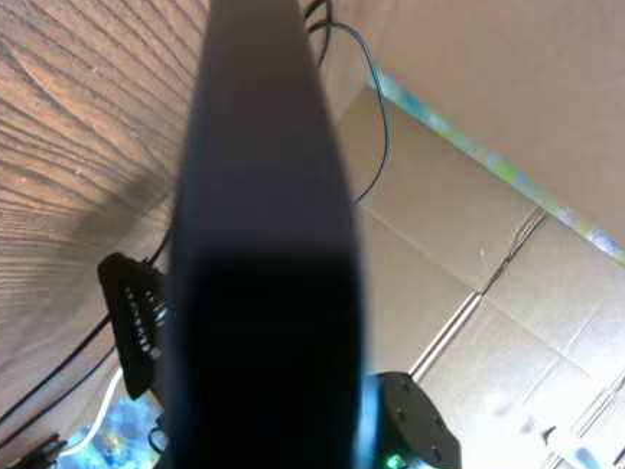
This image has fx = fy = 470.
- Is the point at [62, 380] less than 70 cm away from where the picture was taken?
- Yes.
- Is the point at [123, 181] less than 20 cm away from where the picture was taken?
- No.
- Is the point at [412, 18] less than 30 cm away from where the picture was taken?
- No.
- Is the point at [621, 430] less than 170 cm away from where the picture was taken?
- Yes.
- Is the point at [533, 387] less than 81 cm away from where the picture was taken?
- No.
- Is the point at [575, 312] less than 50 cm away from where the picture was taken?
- No.
